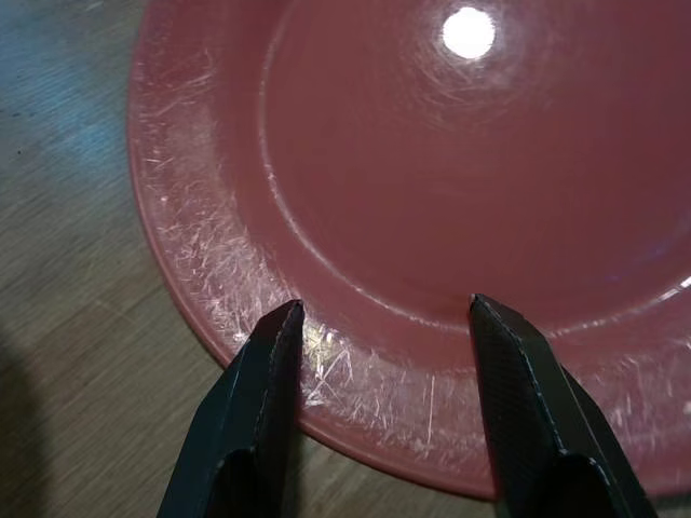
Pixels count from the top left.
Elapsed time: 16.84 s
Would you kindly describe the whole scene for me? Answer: A round, reddish dish with a scratched, shiny rim rests on a brownish-grey surface that looks like wood. A bright light is reflected near the top of the dish. Dark gripper fingers reach in from the bottom of the view.
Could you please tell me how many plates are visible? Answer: There is one plate visible.
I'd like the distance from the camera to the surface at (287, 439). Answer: 8.8cm
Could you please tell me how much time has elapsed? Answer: 16.84 s
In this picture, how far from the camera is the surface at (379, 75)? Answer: 13.0cm
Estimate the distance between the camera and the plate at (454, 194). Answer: 11.9cm
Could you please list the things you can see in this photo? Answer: A reddish plate, a wooden-looking surface and two dark gripper fingers are in view.
